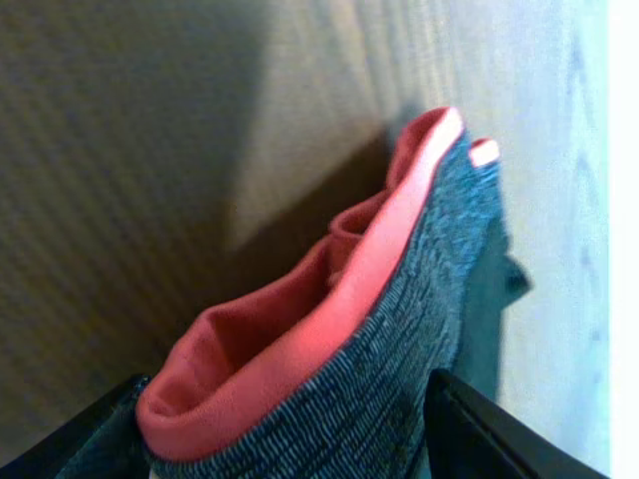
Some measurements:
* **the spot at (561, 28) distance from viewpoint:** 29.9 centimeters
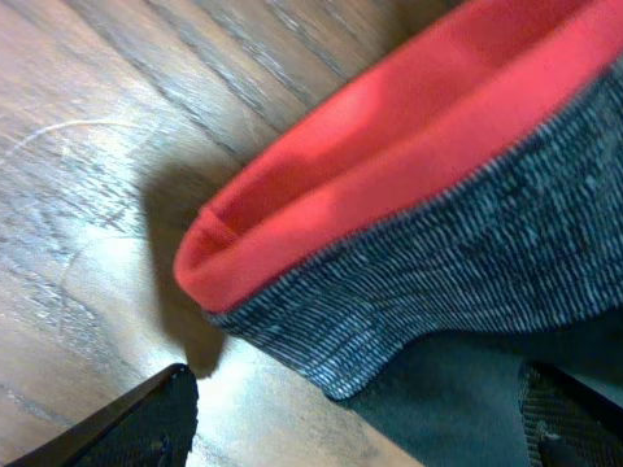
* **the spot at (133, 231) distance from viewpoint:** 9.1 centimeters
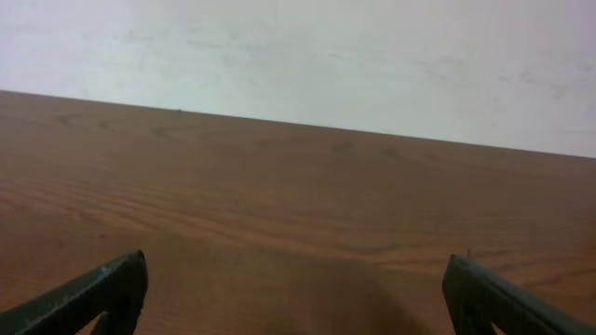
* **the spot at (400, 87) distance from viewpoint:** 56.0 centimeters
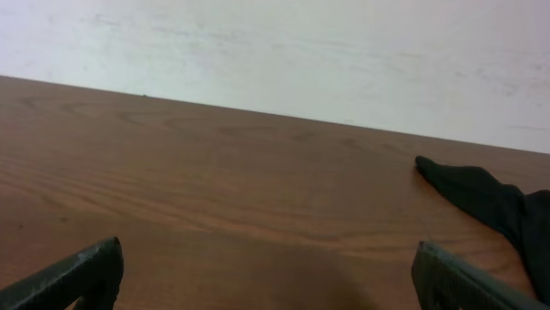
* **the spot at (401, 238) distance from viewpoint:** 35.1 centimeters
